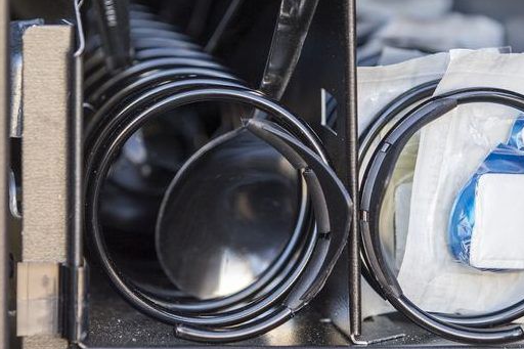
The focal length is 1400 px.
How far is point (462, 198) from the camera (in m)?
0.38
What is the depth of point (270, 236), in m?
0.41
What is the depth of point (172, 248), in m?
0.41
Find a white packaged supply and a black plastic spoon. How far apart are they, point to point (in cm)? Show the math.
White packaged supply: pixel (457, 167), depth ≈ 38.3 cm
Black plastic spoon: pixel (238, 153), depth ≈ 41.2 cm
Offset in the image plane ≈ 6.3 cm
Depth offset = 41.2 - 38.3 = 2.9 cm
Straight-line distance = √(offset in the image plane² + depth offset²) = √(6.3² + 2.9²) = 6.9 cm
